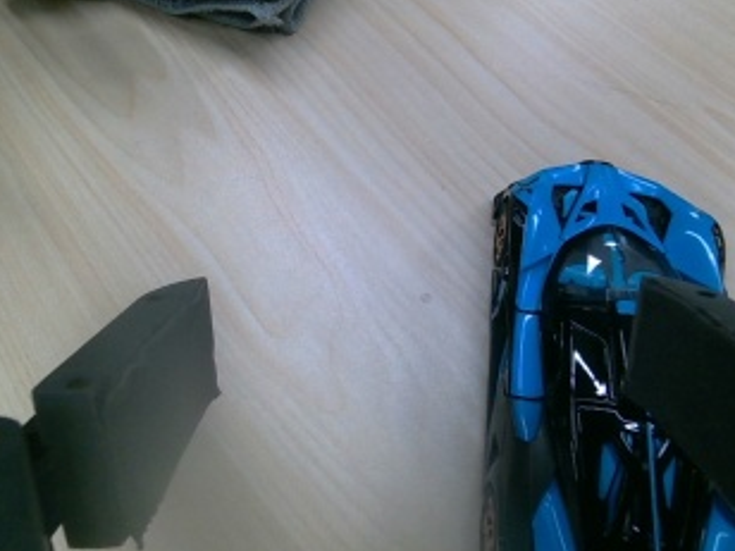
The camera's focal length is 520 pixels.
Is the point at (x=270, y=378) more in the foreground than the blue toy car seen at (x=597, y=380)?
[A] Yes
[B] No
B
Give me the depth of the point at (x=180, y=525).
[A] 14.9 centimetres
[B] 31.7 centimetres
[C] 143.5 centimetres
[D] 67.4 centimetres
A
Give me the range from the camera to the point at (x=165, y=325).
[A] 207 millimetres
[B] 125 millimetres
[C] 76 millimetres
C
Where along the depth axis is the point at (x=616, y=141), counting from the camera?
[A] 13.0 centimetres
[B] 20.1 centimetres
B
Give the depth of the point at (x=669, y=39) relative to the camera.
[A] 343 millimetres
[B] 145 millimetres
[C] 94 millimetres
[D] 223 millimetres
D
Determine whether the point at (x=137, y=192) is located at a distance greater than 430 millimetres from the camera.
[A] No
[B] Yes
A
